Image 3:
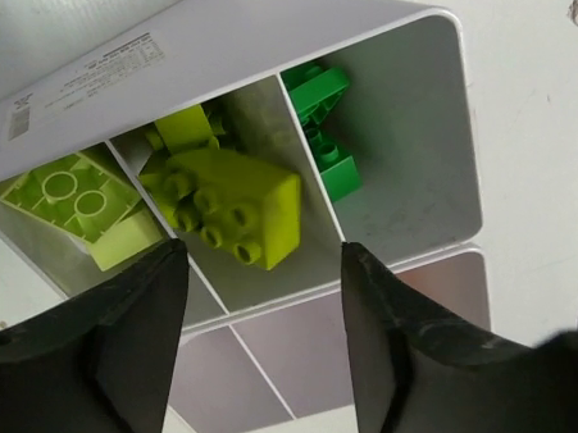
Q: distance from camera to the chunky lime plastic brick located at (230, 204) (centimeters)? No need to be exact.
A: Roughly 17 centimeters.
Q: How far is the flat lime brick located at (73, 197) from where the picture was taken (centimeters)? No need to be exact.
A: It's 20 centimeters away.
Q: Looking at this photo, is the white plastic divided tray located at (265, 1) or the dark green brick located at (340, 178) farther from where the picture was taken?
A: That would be the dark green brick.
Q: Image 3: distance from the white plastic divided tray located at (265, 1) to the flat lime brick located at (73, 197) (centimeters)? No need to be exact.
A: About 11 centimeters apart.
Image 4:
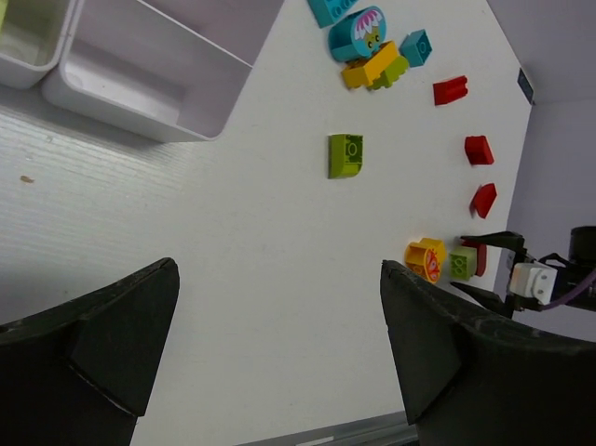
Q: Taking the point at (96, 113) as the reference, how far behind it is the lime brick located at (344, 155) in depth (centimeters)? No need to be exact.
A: Roughly 17 centimeters farther from the camera.
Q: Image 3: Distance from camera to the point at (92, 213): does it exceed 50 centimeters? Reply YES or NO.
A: NO
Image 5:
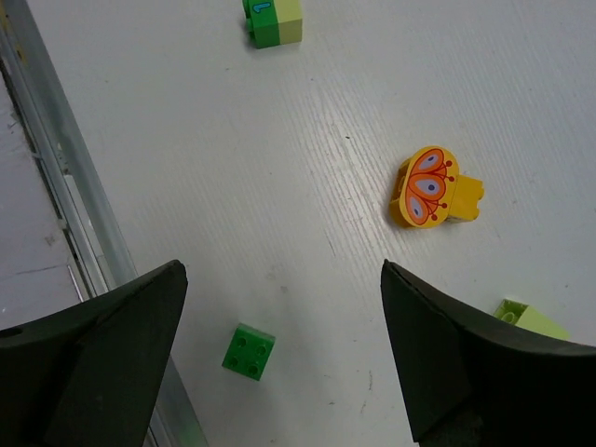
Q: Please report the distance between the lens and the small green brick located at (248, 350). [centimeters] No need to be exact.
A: Depth: 28 centimeters.
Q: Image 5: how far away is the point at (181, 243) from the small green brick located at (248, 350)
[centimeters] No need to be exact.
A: Straight line: 10 centimeters.
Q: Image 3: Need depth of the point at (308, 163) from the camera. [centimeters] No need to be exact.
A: Its depth is about 16 centimeters.
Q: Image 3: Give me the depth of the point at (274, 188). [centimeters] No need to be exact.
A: The depth is 17 centimeters.
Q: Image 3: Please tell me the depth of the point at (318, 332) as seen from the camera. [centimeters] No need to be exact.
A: 30 centimeters, roughly.
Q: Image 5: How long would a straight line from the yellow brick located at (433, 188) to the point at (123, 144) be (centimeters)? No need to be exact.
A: Roughly 25 centimeters.
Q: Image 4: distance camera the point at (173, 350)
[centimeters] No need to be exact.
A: 31 centimeters.
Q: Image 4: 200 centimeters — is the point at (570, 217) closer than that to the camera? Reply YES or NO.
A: YES
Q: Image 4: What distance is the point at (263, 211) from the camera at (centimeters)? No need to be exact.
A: The camera is 36 centimeters from the point at (263, 211).
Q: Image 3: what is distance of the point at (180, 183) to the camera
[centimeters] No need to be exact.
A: That's 17 centimeters.
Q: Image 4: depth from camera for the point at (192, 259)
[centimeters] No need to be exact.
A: It's 31 centimeters away.
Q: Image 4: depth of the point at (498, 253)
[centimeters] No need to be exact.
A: About 79 centimeters.
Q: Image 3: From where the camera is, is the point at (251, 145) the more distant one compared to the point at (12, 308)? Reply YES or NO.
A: NO
